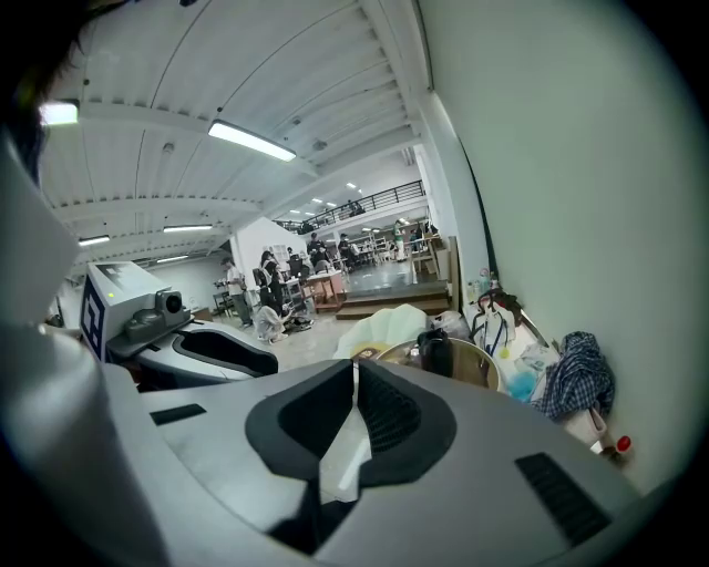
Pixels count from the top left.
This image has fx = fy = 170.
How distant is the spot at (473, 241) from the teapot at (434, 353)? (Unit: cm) 124.4
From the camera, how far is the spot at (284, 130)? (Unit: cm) 171.3
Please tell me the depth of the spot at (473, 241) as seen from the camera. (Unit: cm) 132.9
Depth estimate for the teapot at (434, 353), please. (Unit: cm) 57.4
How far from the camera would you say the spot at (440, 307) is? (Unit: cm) 215.3
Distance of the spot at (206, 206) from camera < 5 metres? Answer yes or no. Yes.
